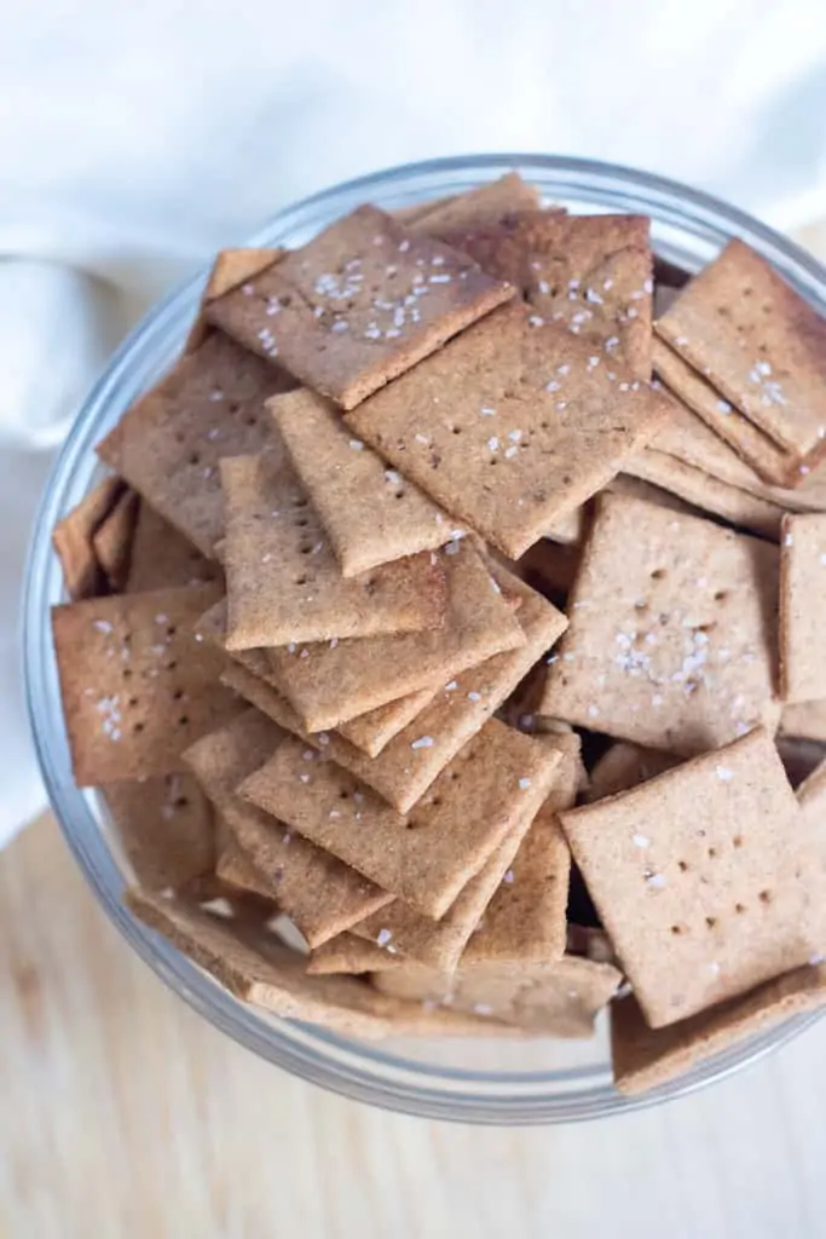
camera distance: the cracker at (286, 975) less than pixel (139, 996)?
yes
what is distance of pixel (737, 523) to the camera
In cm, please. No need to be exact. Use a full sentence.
Measured from the camera, pixel (737, 523) is 26 cm away.
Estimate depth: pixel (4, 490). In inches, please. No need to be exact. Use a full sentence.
Pixel (4, 490) has a depth from the camera of 12 in.
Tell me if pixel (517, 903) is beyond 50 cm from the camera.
no
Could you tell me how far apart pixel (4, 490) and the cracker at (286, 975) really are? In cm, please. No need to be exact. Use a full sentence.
The straight-line distance between pixel (4, 490) and the cracker at (286, 975) is 10 cm.
